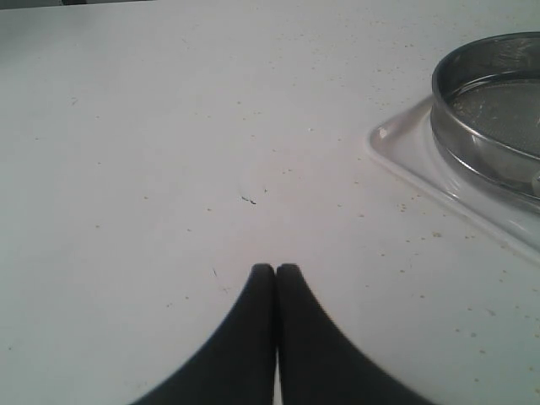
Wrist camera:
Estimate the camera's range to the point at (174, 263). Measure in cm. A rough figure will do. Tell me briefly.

Somewhere near 29 cm.

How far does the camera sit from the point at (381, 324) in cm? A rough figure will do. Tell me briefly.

I'd estimate 25 cm.

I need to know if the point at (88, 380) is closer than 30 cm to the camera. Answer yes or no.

yes

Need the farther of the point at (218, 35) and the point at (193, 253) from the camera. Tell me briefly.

My answer is the point at (218, 35).

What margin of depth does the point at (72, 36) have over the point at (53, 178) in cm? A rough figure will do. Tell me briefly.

The gap is 22 cm.

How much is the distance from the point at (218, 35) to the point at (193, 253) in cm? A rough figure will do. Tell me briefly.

About 36 cm apart.

